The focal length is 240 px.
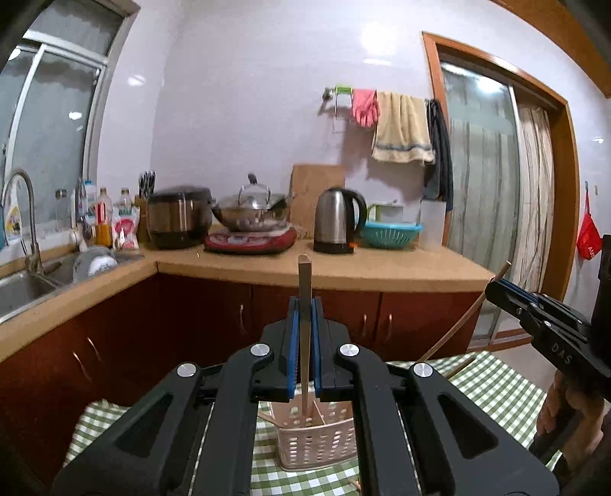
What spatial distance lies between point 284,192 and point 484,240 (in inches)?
54.19

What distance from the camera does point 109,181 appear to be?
0.89 meters

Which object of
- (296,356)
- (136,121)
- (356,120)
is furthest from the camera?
(136,121)

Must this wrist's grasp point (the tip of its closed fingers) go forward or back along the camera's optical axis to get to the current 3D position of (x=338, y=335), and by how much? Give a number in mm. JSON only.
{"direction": "back", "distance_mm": 42}

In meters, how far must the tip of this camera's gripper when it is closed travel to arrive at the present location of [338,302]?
0.52

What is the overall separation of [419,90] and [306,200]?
880 millimetres

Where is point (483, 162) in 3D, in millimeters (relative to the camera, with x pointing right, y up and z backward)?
(1220, 579, -1197)

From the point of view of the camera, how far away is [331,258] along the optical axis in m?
0.77

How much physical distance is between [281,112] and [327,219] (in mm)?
686

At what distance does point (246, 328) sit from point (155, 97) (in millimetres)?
1550

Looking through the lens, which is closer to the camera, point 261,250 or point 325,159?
point 261,250

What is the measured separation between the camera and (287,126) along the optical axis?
42.69 inches

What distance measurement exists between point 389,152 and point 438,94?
50.2 cm

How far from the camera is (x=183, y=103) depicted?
1111mm

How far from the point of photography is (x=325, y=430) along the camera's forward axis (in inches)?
8.44

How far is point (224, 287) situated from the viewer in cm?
66.5

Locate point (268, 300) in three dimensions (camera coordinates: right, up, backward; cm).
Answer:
(-10.8, -15.5, -65.6)

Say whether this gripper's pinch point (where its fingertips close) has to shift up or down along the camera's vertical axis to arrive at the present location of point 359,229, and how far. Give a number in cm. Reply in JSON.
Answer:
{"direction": "up", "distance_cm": 9.1}

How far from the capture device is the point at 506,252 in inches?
50.07

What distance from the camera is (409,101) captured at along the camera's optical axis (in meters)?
0.90

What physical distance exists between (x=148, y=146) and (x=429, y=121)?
163.3 cm

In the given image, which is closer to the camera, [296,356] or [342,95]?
[296,356]

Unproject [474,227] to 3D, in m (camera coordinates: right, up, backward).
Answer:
(1.149, 0.129, -1.297)

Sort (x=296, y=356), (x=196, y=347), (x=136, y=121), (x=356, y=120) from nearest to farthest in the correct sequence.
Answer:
(x=296, y=356) → (x=196, y=347) → (x=356, y=120) → (x=136, y=121)

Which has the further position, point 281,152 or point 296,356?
point 281,152

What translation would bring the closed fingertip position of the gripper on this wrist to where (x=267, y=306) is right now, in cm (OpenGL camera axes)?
(-11.2, -13.9, -53.0)

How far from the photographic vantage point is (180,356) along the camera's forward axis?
0.76m
